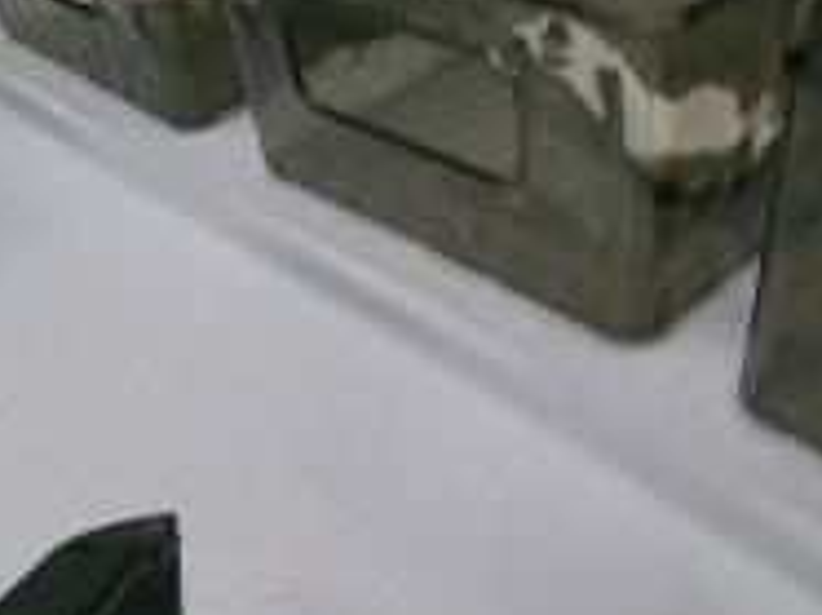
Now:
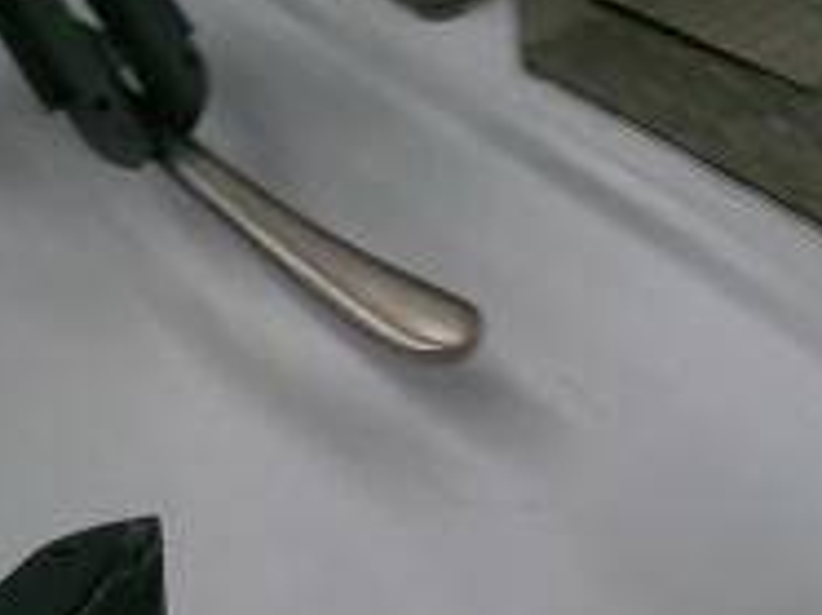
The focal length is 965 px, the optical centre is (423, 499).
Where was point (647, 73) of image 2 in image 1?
[377, 171]
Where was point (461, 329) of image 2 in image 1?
moved
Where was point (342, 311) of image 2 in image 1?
moved
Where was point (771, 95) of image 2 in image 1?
[480, 186]
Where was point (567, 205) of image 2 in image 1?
[314, 300]
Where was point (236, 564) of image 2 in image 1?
out of view
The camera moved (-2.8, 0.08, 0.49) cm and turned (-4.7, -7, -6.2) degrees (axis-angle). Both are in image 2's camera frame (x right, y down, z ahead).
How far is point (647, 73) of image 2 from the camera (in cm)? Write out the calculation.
In image 1: (377, 171)
Lens distortion: small
With the camera's turn undone = (377, 171) rotated by (4.7, 7, 6.2) degrees = (537, 82)
Disparity in x = 537 − 647 = -110 px
Pixels from centre = 537 − 423 = 114 px
Depth = (focal length × move right − pixels from centre × move ahead) ÷ disparity = (965 × (-2.8) − 114 × 0.49) ÷ (-110) = (-2702 − 55.86) ÷ (-110) = -2757.86 ÷ (-110) = 25.1 cm
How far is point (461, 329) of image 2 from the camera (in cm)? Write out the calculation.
In image 1: it moved, so can't triangulate
Estimated depth ≈ 18.7 cm
